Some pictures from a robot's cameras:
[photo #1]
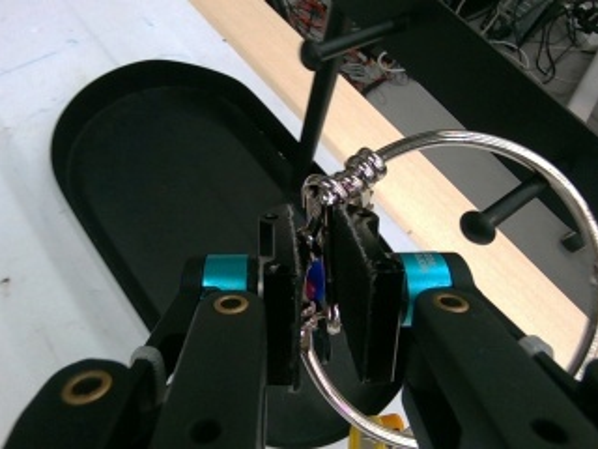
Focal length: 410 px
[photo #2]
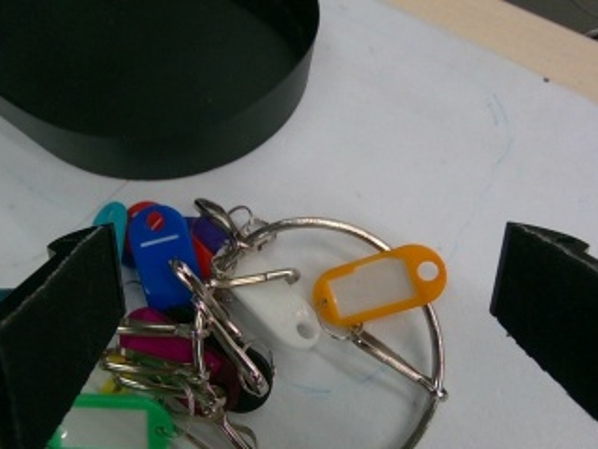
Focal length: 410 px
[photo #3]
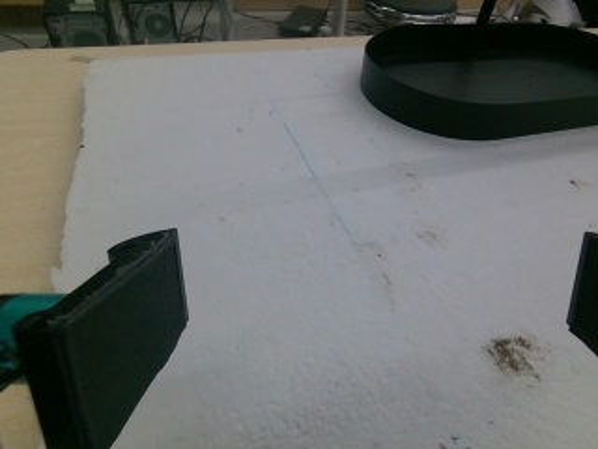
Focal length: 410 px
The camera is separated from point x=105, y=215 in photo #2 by 6.1 inches.
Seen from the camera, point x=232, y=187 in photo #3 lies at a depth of 9.6 inches.
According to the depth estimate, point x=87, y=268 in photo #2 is 2.9 inches from the camera.
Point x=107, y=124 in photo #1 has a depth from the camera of 12.0 inches.
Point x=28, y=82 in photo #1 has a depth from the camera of 12.2 inches.
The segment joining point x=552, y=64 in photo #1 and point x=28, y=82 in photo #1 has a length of 67.8 inches.
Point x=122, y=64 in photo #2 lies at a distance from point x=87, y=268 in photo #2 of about 6.4 inches.
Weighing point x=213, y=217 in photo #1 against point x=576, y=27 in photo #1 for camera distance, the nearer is point x=213, y=217 in photo #1.
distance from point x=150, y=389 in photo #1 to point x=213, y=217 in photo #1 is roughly 9.2 inches
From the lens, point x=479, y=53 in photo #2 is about 9.2 inches away.
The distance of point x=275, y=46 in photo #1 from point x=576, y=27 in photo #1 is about 68.9 inches.
